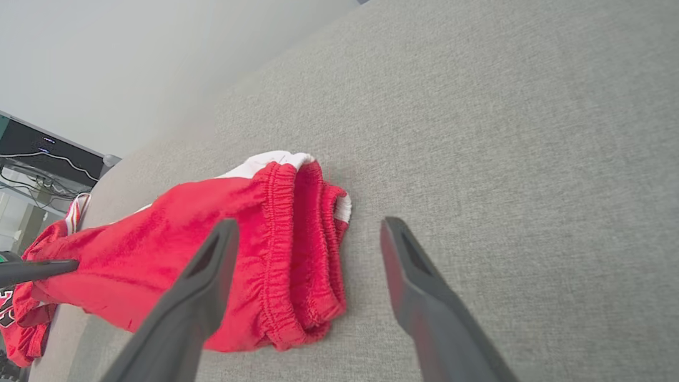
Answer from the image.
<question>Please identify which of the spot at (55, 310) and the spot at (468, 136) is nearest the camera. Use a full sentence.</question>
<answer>Looking at the spot at (55, 310) and the spot at (468, 136), the camera sits closer to the spot at (468, 136).</answer>
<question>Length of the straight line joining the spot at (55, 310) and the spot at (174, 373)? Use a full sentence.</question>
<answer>Measured in 3D, the distance from the spot at (55, 310) to the spot at (174, 373) is 24.7 inches.</answer>
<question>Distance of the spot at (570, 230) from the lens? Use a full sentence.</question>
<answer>The range from the camera to the spot at (570, 230) is 6.7 inches.</answer>
